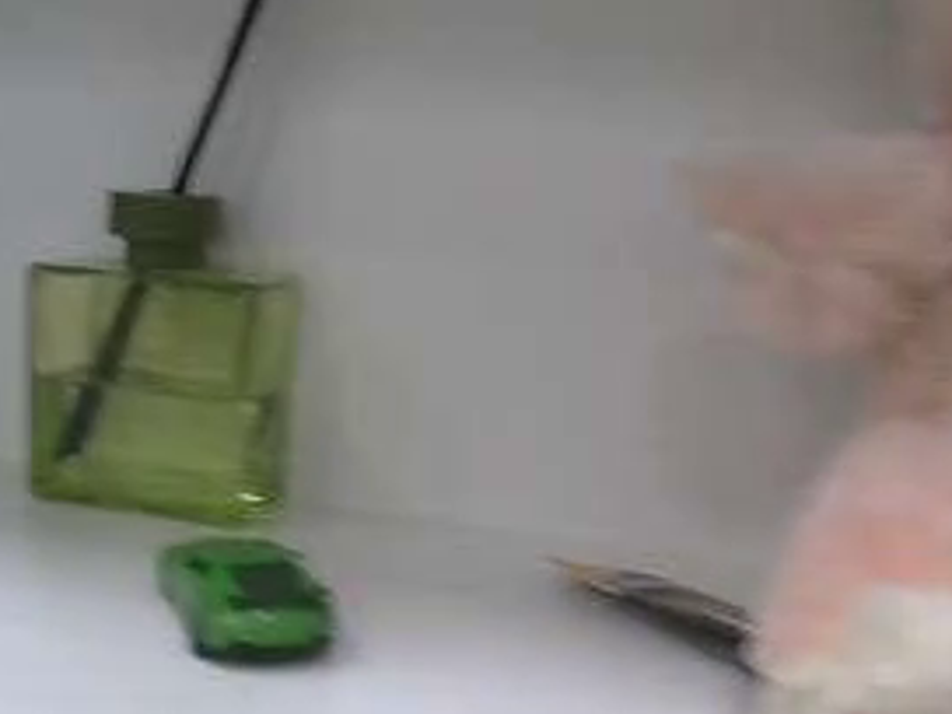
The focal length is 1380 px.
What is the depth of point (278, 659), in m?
0.370
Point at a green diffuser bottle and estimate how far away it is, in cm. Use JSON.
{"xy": [162, 386], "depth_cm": 49.5}
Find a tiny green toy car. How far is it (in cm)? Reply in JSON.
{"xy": [243, 596], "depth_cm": 36.4}
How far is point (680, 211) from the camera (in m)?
0.465
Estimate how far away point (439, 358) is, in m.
0.504
